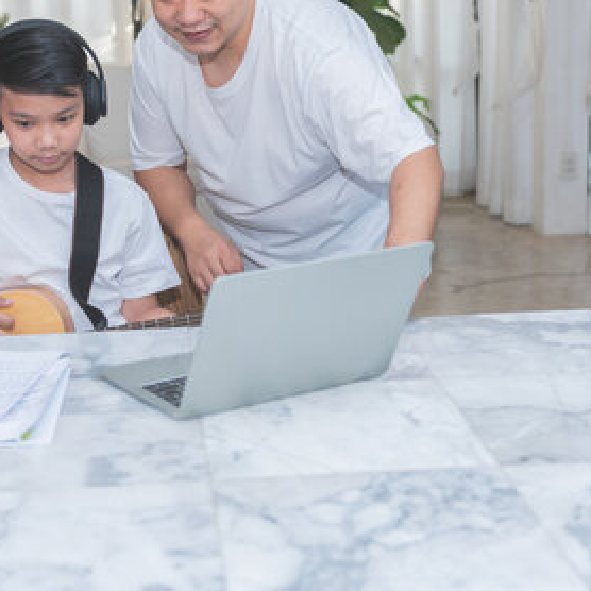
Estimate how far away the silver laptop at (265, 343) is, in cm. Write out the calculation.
Edge pixels: (101, 370), (416, 299)
Real size ≈ 33.5 cm
Size in pixels = sqrt((416 - 101)^2 + (370 - 299)^2) = 323 px
Focal length ≈ 1170 px
Distance = focal length * real size / size in pixels = 1170 * 33.5 / 323 = 121.3 cm
